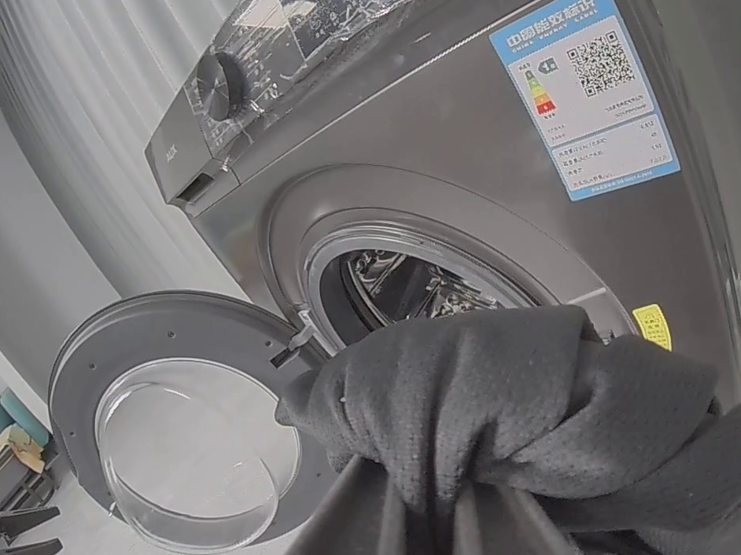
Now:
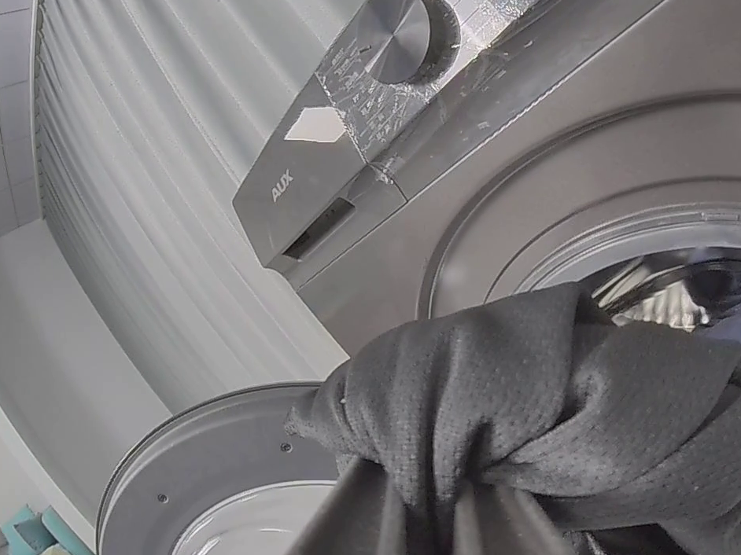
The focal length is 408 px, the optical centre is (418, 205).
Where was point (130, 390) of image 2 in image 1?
[79, 271]
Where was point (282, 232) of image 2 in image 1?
[172, 185]
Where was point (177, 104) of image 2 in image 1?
[124, 15]
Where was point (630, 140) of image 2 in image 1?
[355, 179]
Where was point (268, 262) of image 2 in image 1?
[168, 200]
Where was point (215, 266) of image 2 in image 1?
hidden
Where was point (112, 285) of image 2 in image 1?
[64, 174]
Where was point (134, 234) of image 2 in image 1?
[85, 129]
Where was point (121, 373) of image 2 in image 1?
[73, 257]
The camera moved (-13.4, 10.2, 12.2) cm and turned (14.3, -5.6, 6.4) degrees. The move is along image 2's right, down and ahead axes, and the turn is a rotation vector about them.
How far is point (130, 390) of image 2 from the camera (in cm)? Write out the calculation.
Same point in image 1: (79, 271)
Lens distortion: too large to triangulate
Estimated depth ≈ 305.7 cm
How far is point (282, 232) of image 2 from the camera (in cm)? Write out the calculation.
Same point in image 1: (172, 185)
Lens distortion: too large to triangulate
Estimated depth ≈ 37.2 cm
